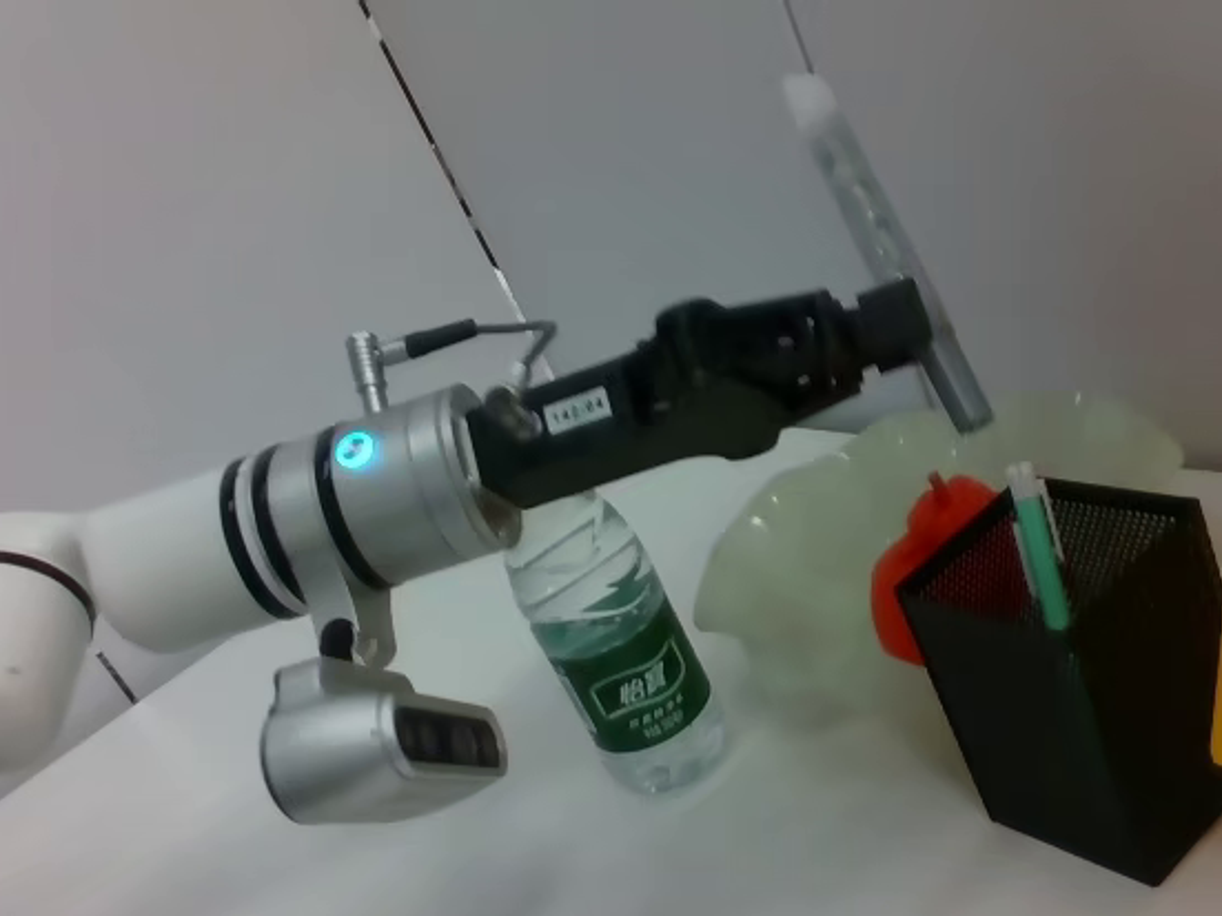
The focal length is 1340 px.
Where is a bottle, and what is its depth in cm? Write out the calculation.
Location: (591, 597)
Edges: (557, 673), (676, 613)
Apparent size = sqrt((676 - 557)**2 + (673 - 613)**2) = 133 px
Actual size ~ 5.7 cm
Depth = focal length * actual size / apparent size = 1340 * 5.7 / 133 = 57.4 cm
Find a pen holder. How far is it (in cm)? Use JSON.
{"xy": [1078, 721], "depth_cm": 41.7}
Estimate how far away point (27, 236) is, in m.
0.879
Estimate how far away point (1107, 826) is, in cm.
44.0
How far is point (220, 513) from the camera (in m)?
0.451
